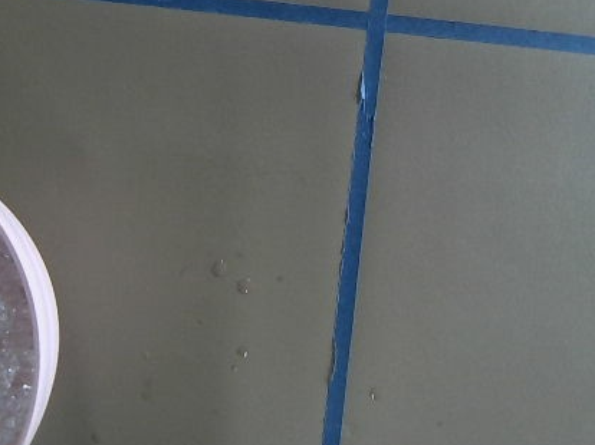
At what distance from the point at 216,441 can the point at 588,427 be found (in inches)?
8.29

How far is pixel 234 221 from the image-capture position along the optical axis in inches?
14.77

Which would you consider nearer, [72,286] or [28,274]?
[28,274]

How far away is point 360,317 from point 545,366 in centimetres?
10.9

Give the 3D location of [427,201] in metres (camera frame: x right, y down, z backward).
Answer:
(0.074, -0.012, -0.373)

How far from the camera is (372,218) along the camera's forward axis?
1.226 ft

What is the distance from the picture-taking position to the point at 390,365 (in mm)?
375

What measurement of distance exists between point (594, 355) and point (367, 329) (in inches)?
5.11

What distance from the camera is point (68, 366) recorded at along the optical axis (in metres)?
0.378

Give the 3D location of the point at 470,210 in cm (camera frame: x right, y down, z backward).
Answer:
(9.8, -0.7, -37.3)

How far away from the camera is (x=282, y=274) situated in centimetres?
37.5

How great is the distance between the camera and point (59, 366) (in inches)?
14.88

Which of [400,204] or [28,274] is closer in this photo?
[28,274]

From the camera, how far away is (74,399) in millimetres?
378

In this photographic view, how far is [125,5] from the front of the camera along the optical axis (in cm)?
37.5

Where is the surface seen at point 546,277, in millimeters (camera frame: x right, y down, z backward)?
(141, 31, -372)

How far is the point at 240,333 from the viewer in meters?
0.376

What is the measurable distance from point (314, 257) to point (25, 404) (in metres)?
0.165

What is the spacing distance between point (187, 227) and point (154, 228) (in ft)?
0.061

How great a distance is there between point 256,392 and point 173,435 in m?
0.052
